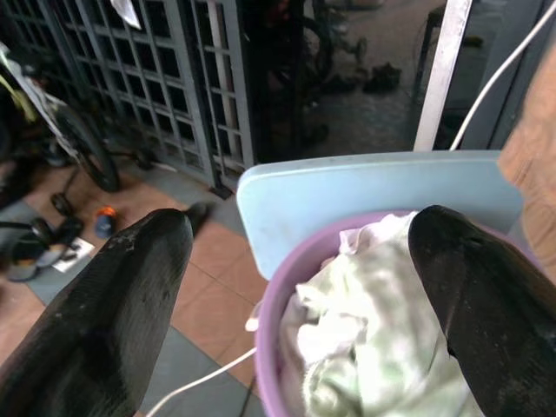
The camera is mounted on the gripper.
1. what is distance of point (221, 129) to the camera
117.7 cm
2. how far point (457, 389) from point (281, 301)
17.9 cm
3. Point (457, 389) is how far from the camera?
23.0 cm
